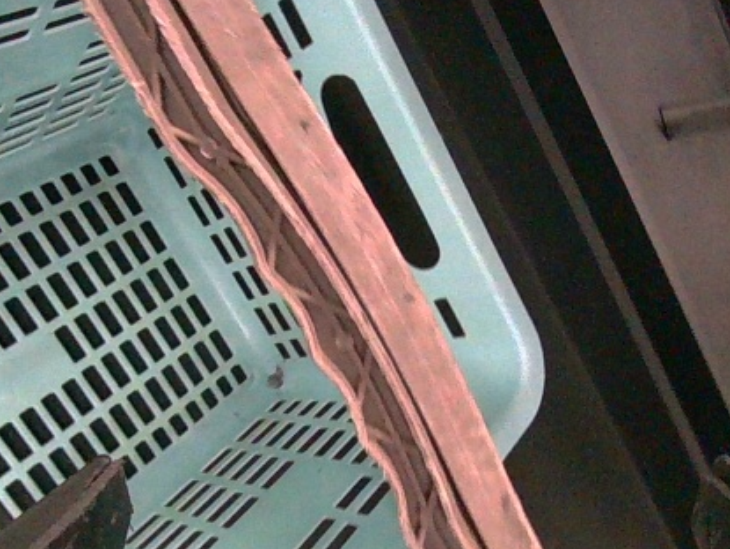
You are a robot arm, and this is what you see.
Tell me how far into the scene the spot at pixel 118,474 sits, measured from the camera.

0.093 metres.

What distance is the spot at pixel 322,419 from the camera at?

0.425 metres.

Depth to the spot at pixel 76,243, please.

0.414 metres.

Between the spot at pixel 440,377 and the spot at pixel 43,270, which is further from where the shot was taken?

The spot at pixel 43,270.

Taking depth into account, what's the distance between the spot at pixel 43,270 and the spot at pixel 440,377?

0.322 metres.

From where the camera is, is the spot at pixel 553,99 the more distant one compared to the spot at pixel 257,375?

Yes.

